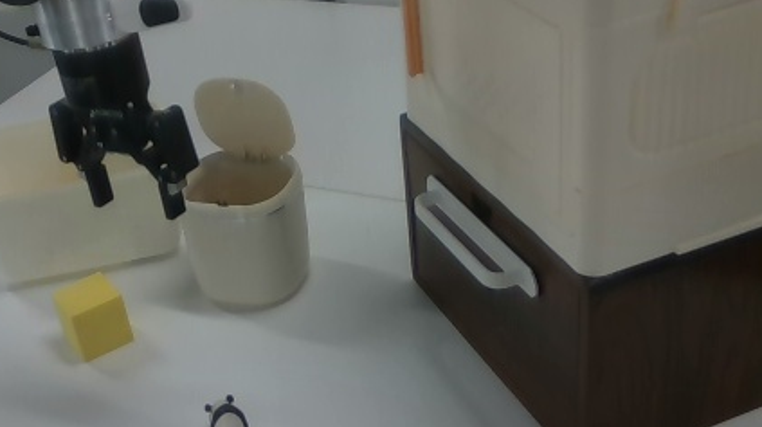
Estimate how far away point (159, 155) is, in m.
0.964
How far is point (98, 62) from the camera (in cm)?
90.3
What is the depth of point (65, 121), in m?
0.991
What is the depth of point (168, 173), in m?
0.951
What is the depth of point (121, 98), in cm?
92.2
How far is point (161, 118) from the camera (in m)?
0.919
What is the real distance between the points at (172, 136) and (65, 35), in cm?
12.0
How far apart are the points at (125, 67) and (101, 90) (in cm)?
2.8
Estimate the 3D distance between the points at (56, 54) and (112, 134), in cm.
8.1
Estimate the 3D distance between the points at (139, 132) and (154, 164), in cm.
3.0
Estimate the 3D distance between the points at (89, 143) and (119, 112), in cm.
5.3
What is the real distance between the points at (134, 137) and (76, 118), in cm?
6.8
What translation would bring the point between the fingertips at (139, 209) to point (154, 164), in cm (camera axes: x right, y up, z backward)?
2.1, 3.7, 6.1
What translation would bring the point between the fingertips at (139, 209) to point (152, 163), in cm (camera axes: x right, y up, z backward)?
1.9, 3.9, 6.0
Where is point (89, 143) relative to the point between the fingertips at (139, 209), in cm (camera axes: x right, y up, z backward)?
-4.1, 5.8, 3.2
